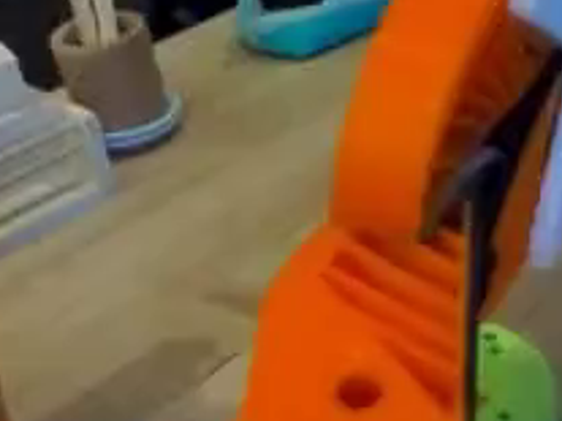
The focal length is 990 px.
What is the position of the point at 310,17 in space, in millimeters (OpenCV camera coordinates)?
(23, -135, 720)

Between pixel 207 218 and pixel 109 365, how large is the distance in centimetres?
12.6

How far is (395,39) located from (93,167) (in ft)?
1.376

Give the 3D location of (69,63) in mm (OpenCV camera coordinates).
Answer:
(-123, -85, 613)

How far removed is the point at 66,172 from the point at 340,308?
17.52 inches

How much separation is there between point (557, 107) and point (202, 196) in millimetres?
368

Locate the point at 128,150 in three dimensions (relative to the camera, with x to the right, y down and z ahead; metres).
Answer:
(-0.093, -0.036, 0.637)

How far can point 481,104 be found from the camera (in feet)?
0.633

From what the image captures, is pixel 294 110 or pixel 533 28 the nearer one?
pixel 533 28

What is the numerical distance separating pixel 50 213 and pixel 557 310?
283 mm

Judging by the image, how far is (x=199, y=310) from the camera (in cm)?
48.8

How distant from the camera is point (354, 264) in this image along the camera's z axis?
0.168 metres

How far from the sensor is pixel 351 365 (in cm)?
13.7

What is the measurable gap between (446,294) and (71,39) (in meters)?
0.515

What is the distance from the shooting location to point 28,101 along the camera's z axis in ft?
1.902

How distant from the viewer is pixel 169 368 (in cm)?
45.4

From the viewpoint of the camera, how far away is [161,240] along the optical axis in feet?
1.790

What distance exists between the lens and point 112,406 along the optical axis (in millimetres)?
435

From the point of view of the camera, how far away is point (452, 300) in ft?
0.528
